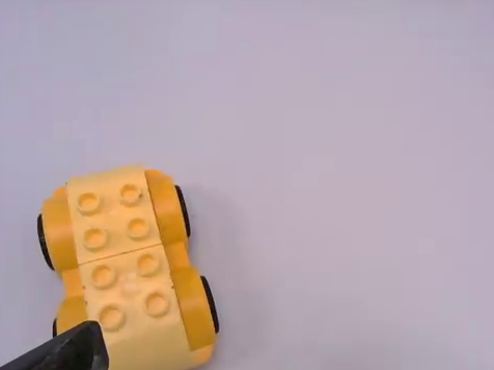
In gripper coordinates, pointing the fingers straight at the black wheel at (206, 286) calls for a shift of 4.2cm to the left and 3.8cm down.
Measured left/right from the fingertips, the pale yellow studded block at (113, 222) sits 7.7cm to the left.
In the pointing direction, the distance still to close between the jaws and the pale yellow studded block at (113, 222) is 7.1cm.
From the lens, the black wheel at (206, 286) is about 17.2cm away.
